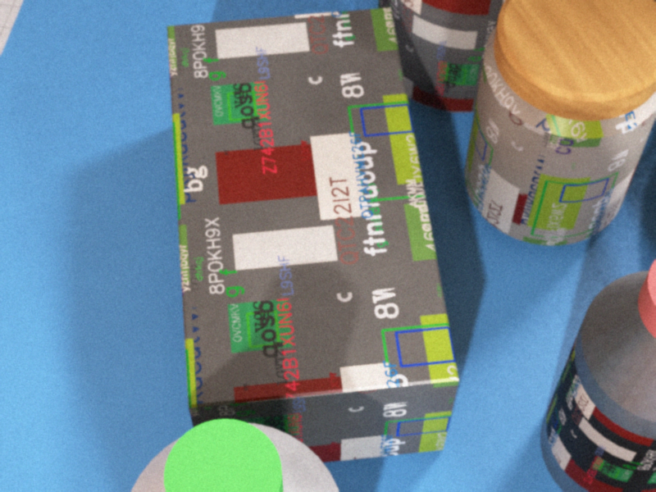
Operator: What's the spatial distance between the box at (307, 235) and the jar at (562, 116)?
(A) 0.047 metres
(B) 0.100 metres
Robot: (B) 0.100 metres
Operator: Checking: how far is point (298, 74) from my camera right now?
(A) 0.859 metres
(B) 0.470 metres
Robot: (B) 0.470 metres
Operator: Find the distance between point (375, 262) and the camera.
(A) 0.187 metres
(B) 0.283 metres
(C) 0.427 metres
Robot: (C) 0.427 metres
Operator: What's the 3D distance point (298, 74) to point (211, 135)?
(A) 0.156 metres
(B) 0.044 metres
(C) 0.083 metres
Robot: (B) 0.044 metres
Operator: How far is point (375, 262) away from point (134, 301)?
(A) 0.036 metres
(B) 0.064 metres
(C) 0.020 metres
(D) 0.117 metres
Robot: (D) 0.117 metres
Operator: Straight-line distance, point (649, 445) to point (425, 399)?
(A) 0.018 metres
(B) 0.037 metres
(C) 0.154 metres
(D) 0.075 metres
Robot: (D) 0.075 metres
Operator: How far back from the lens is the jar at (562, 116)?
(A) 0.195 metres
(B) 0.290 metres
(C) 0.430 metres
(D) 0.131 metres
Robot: (C) 0.430 metres
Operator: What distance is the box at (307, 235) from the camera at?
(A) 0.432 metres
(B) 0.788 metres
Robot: (A) 0.432 metres
